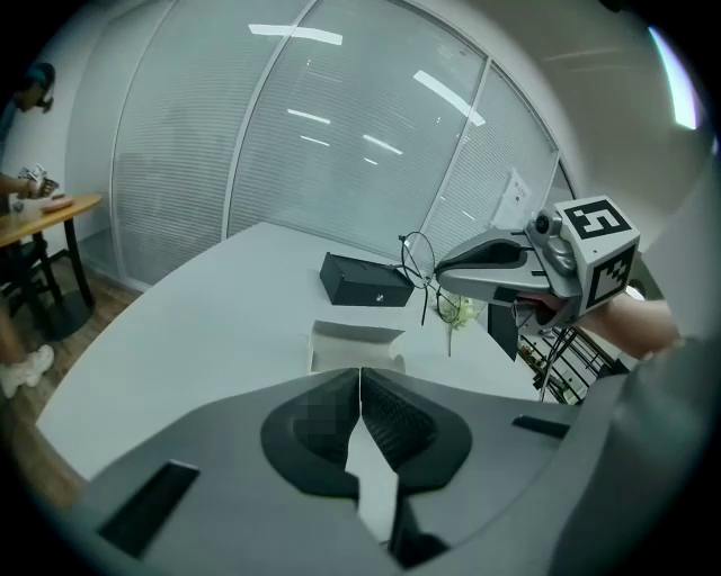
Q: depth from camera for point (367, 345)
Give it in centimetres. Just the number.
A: 32.6
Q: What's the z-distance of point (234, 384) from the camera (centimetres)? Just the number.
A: 17.2
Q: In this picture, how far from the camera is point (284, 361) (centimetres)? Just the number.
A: 23.4
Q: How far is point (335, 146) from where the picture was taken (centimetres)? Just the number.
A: 70.7
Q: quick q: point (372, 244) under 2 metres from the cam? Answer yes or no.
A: Yes
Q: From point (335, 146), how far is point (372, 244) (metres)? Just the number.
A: 0.575
